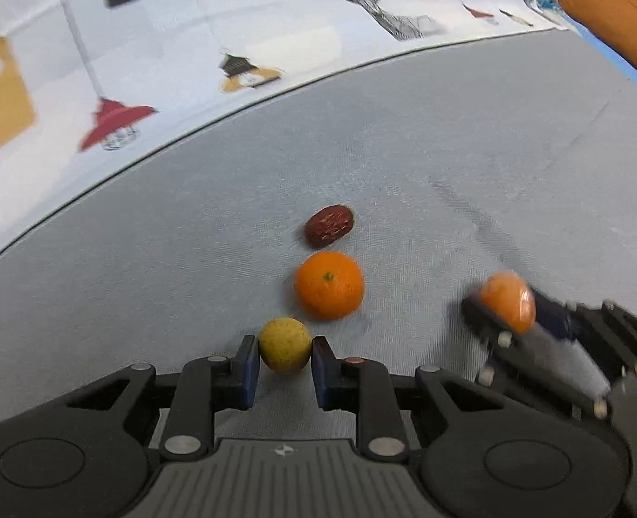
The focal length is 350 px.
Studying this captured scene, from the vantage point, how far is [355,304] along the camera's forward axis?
17.7 cm

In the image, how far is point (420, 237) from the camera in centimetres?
21.7

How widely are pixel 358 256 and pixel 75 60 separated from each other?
32.5 centimetres

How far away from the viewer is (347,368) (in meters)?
0.105

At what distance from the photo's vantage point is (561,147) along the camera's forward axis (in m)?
0.283

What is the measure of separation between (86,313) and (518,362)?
238 millimetres

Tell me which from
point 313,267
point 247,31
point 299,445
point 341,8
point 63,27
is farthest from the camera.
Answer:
point 341,8

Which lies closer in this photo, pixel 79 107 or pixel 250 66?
pixel 79 107

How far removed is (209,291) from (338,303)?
0.076 m

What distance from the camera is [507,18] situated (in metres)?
0.492

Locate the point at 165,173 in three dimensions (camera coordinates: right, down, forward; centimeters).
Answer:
(-11.4, -6.5, 23.7)

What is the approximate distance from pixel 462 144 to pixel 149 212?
255mm

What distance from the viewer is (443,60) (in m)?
0.350

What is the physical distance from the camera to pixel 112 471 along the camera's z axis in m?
0.044

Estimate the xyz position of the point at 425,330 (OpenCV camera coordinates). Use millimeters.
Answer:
(61, 40, 185)

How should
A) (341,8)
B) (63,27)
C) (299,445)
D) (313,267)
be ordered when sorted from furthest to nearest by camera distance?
(341,8), (63,27), (313,267), (299,445)

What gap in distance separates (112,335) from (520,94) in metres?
0.463

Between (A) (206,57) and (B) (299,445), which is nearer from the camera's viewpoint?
(B) (299,445)

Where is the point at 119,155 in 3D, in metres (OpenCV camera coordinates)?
(-0.164, -0.087, 0.246)

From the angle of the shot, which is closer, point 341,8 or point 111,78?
point 111,78

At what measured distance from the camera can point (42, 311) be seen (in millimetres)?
175

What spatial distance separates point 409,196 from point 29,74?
36.8 cm

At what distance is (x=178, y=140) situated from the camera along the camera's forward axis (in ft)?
0.840
